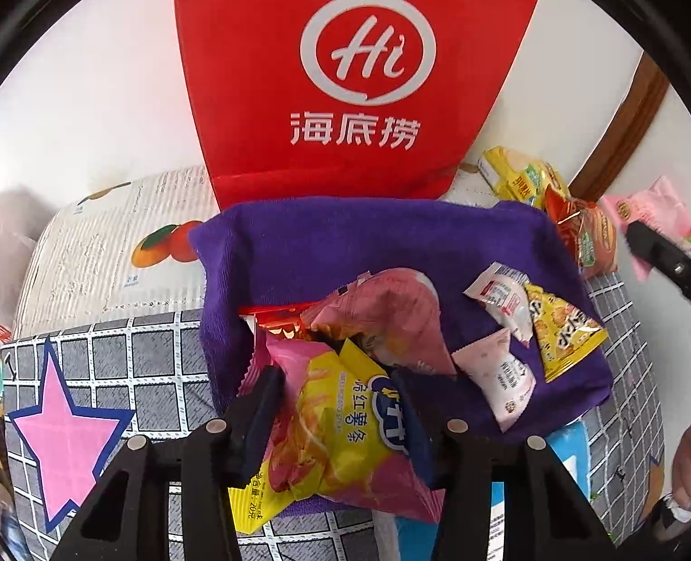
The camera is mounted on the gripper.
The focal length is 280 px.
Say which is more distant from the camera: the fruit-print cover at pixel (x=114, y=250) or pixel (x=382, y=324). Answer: fruit-print cover at pixel (x=114, y=250)
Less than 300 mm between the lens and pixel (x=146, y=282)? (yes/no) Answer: yes
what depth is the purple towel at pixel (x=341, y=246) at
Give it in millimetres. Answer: 214
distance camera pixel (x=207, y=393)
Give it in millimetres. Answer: 155
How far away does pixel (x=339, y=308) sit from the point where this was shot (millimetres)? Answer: 149
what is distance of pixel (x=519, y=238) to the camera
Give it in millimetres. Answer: 252
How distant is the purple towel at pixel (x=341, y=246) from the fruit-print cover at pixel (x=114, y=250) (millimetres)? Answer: 219
